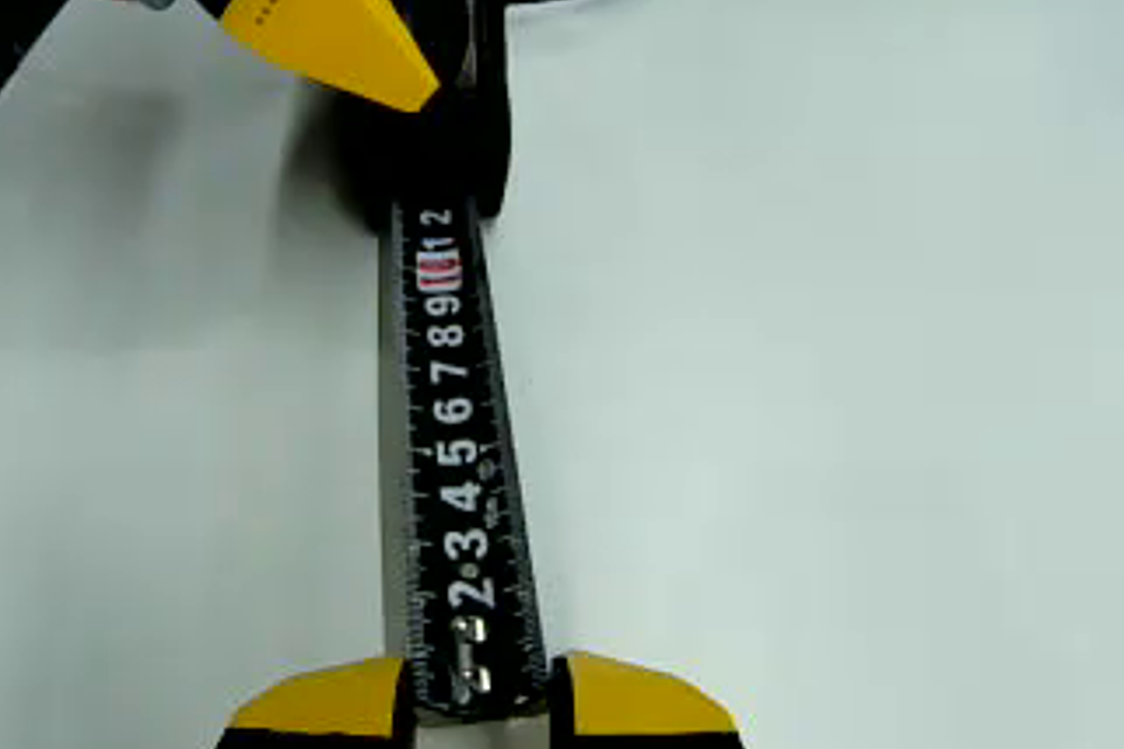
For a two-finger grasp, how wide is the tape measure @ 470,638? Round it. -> Approx. 0.02 m.
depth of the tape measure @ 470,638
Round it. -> Approx. 0.11 m.
